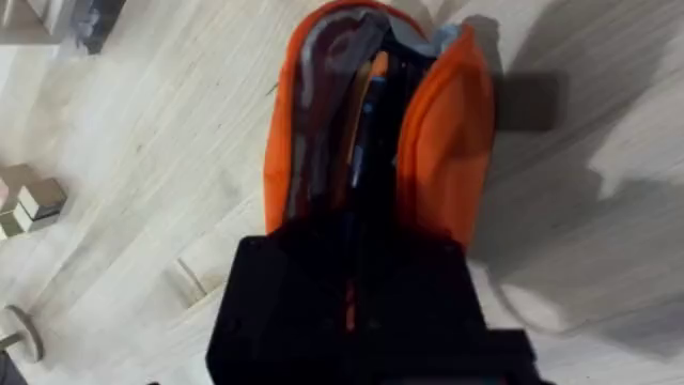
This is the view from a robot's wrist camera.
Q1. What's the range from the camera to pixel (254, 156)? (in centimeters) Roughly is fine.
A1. 30 centimeters

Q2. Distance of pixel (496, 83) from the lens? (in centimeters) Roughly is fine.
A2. 21 centimeters

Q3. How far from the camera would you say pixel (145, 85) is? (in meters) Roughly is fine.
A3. 0.33 meters

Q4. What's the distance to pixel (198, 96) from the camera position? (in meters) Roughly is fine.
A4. 0.31 meters

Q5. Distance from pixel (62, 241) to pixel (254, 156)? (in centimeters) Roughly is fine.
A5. 35 centimeters

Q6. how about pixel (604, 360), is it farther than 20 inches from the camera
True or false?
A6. false

